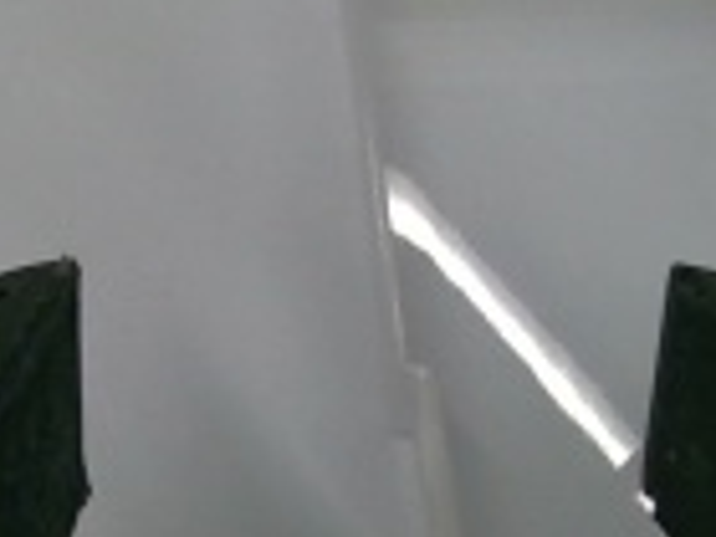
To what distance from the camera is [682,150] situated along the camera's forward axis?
7.06 inches

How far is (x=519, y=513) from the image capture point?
0.147 m

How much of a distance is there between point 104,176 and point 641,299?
0.270 feet

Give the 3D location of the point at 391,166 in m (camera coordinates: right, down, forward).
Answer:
(0.005, -0.016, 0.174)

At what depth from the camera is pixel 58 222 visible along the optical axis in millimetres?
165

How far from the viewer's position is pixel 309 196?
171 millimetres

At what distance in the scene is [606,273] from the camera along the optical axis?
167 millimetres

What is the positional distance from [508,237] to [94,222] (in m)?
0.062

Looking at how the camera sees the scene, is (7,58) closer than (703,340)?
No

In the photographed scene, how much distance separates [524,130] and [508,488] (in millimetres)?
59

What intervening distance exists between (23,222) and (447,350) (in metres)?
0.066

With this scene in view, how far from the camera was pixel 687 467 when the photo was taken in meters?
0.100

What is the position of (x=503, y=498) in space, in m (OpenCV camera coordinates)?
(0.019, 0.030, 0.148)

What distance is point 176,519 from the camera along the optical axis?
144 millimetres

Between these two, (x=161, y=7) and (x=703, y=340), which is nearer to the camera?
(x=703, y=340)

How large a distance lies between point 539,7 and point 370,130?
0.138 feet

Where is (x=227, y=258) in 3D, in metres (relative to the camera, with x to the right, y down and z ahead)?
(-0.020, -0.002, 0.164)

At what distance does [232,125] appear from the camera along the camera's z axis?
0.177m

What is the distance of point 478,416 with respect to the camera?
0.154 metres

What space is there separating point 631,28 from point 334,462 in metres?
0.093
